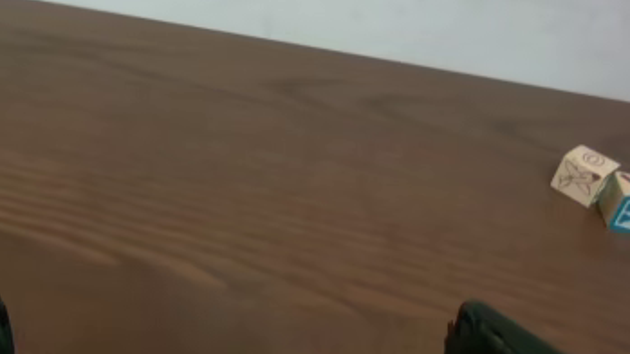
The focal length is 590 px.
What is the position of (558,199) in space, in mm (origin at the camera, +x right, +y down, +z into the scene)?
(176, 15, 461)

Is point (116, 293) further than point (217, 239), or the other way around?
point (217, 239)

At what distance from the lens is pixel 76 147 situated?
15.85 inches

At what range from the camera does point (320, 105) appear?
51.1cm

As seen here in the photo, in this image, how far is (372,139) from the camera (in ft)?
1.581

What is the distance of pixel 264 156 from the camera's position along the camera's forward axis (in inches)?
17.13

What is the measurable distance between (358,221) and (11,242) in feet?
0.705

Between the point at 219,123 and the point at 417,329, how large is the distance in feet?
0.724

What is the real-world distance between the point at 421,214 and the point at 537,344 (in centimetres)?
33.5

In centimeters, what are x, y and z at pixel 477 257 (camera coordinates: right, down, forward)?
(10.0, 4.9, 39.1)

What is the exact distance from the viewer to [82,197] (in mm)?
360

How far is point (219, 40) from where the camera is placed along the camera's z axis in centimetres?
58.4

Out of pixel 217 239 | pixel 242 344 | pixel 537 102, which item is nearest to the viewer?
pixel 242 344

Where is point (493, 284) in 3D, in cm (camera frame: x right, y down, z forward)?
(10.4, 6.3, 37.4)

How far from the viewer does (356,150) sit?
1.526ft

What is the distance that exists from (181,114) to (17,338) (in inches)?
9.07

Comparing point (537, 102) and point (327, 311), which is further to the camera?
point (537, 102)

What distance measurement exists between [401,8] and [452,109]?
0.115 metres

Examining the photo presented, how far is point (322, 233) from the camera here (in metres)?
0.379

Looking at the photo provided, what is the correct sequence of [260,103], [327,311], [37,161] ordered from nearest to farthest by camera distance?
[327,311]
[37,161]
[260,103]

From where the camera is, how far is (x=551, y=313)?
1.191 feet

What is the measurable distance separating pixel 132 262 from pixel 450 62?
1.336 feet

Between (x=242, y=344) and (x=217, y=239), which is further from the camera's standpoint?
(x=217, y=239)
